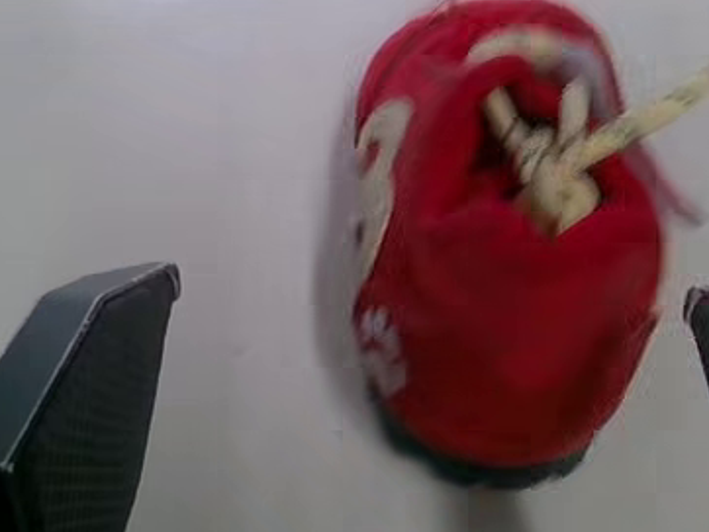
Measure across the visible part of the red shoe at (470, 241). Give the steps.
Actual span ≈ 5.0 cm
Edge pixels: (360, 239), (660, 245)
Apparent span = √((660 - 360)² + (245 - 239)²) = 300 px
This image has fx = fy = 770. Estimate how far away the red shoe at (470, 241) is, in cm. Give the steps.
Depth = focal length × actual span / apparent span = 770 × 5.0 / 300 = 12.8 cm
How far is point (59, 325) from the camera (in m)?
0.074
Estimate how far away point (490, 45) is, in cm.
14.9
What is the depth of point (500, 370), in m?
0.124
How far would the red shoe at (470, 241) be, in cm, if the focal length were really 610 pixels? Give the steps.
Depth = focal length × actual span / apparent span = 610 × 5.0 / 300 = 10.2 cm
